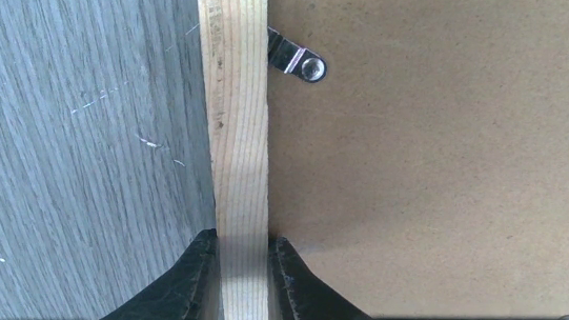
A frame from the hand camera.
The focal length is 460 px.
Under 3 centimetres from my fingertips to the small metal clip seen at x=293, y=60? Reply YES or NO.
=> NO
